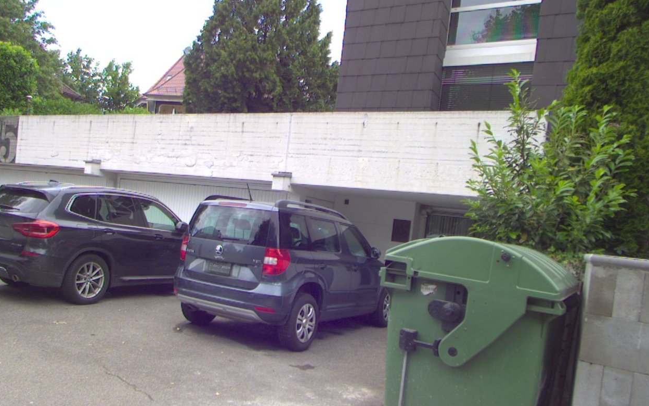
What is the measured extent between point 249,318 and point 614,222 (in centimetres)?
353

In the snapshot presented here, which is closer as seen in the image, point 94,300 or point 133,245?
point 94,300

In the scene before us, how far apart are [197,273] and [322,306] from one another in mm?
1575

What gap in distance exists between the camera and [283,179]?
9.76 metres

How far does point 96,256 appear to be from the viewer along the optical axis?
6.97 metres

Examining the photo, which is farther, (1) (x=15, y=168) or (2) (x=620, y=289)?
(1) (x=15, y=168)

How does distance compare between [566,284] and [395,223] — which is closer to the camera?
[566,284]

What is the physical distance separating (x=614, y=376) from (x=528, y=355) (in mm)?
409

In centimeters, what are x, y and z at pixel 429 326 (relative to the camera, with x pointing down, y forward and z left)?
(74, 325, -65)

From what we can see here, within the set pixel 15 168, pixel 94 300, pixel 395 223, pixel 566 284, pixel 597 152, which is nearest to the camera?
pixel 566 284

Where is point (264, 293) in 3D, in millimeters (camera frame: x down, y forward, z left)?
(941, 5487, 652)

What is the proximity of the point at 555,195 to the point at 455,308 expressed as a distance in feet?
6.13

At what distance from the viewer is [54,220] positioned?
6.53 m

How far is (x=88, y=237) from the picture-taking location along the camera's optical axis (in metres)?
6.78

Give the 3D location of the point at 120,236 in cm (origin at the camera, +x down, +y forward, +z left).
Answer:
(48, 738, 305)

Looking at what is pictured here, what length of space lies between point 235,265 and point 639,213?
382 centimetres

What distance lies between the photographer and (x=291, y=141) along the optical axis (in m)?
9.99

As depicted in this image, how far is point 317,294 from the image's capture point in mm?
6296

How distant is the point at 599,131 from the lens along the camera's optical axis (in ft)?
14.7

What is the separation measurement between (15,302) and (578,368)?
6.56 m

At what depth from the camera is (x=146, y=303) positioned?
762cm

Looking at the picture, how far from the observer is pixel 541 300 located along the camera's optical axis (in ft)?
9.53

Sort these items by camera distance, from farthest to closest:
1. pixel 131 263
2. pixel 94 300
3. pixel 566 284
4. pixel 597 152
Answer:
pixel 131 263 > pixel 94 300 > pixel 597 152 > pixel 566 284
